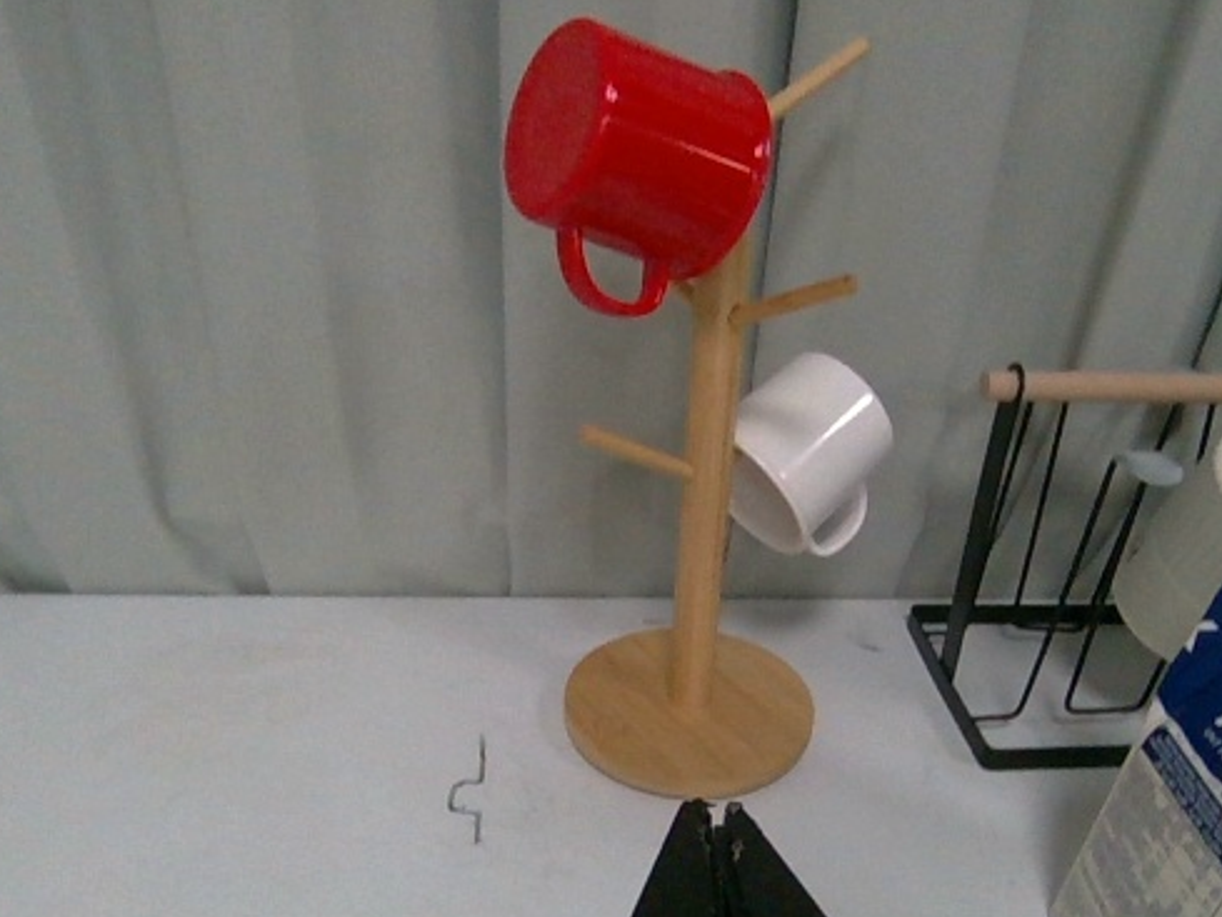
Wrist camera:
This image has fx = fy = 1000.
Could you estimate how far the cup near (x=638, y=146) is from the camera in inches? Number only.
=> 12.6
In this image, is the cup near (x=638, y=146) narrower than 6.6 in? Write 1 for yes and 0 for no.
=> 1
